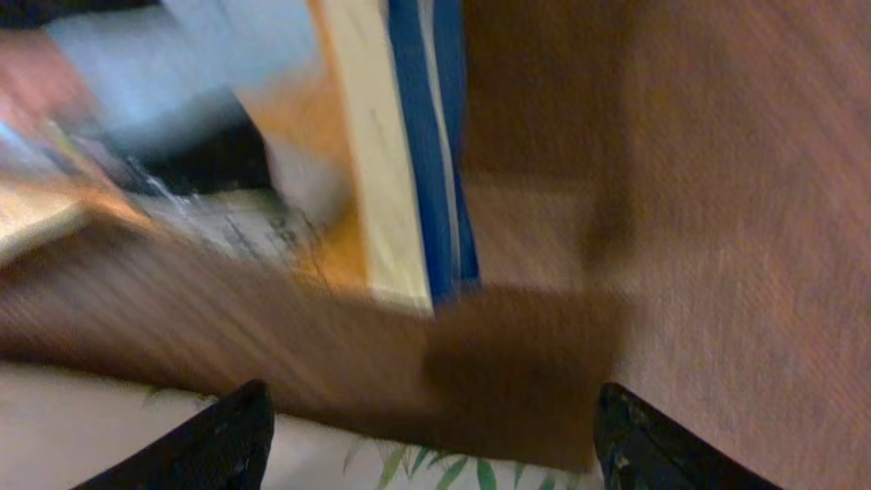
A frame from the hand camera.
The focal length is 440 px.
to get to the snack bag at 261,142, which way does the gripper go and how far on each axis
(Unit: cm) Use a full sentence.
The three-part move needed to put the fingertips on the snack bag at 261,142 is 2.3 cm left, 5.9 cm up and 1.2 cm back.

